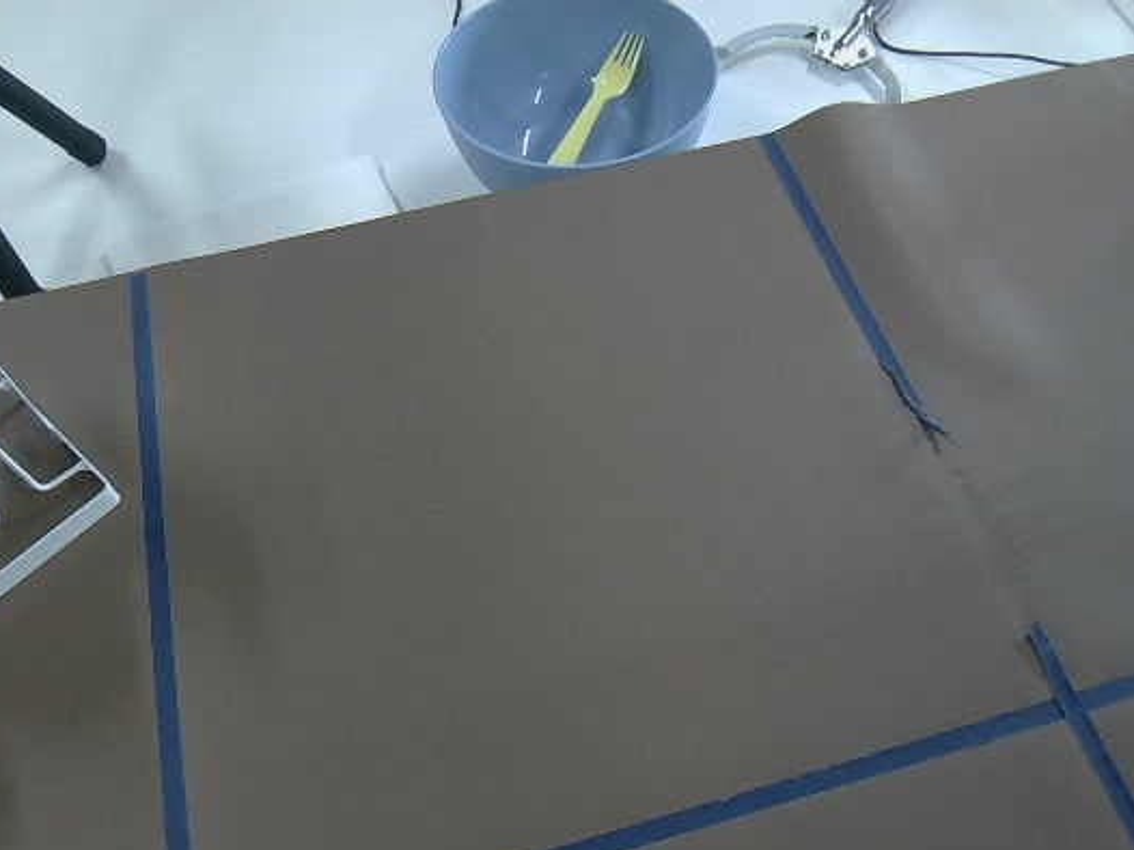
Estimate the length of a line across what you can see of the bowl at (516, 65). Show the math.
Actual size ≈ 19.4 cm
Edge pixels: (439, 107), (712, 51)
Size in the image = √((712 − 439)² + (107 − 51)²) = 279 px
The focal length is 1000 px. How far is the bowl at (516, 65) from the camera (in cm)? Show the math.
Depth = focal length × actual size ÷ size in the image = 1000 × 19.4 ÷ 279 = 69.5 cm
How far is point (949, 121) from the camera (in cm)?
64.3
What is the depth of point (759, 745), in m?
0.451
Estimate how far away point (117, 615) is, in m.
0.487
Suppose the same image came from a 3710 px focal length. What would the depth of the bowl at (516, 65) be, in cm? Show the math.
Depth = focal length × actual size ÷ size in the image = 3710 × 19.4 ÷ 279 = 258.0 cm
